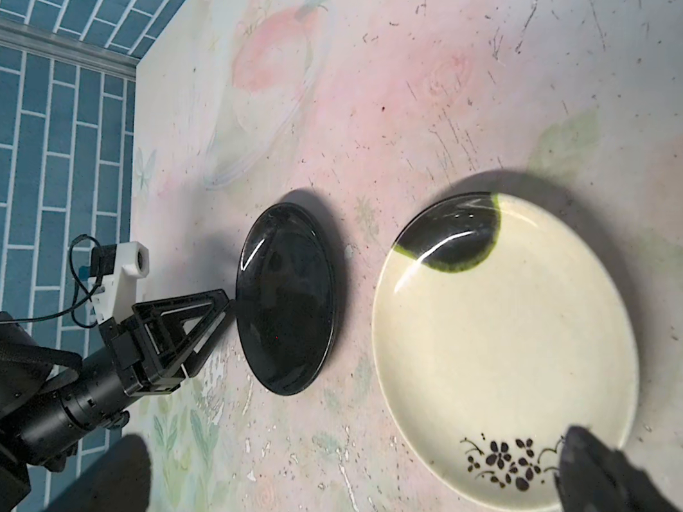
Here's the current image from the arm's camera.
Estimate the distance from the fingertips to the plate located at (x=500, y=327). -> Approx. 17.0cm.
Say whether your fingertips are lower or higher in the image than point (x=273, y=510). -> Higher.
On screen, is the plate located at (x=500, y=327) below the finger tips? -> No.
